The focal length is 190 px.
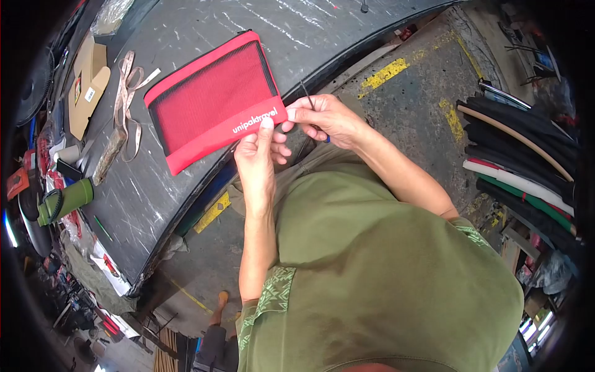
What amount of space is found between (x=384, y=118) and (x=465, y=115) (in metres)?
0.778

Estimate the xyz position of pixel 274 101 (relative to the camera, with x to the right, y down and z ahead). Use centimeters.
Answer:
(-3.5, -14.1, 26.2)

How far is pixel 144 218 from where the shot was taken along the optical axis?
0.386 meters

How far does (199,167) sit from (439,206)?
17.93 inches

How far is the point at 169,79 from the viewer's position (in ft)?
0.760

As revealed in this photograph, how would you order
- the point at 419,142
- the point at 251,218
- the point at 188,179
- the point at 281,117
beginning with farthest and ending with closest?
the point at 419,142
the point at 188,179
the point at 251,218
the point at 281,117

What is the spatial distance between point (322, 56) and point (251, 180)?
9.25 inches

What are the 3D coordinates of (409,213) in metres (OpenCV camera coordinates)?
(0.162, 0.027, 0.243)

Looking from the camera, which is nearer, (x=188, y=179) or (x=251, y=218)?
(x=251, y=218)

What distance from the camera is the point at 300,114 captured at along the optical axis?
0.870ft

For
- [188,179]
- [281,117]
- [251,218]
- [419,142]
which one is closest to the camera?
[281,117]

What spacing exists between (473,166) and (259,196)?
179.1 cm

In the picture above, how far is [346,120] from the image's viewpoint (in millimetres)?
261

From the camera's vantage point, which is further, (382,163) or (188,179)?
(188,179)

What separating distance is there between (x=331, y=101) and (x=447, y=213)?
0.283 metres

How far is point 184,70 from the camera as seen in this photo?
0.230m

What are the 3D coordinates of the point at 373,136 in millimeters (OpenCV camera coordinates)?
(117, -90, 272)

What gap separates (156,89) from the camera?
0.773 feet

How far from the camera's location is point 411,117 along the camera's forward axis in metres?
1.033

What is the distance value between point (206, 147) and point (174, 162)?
0.089m

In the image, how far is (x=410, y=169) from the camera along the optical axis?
28.0 centimetres

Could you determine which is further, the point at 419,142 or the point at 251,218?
the point at 419,142

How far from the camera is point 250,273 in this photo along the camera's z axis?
338 mm
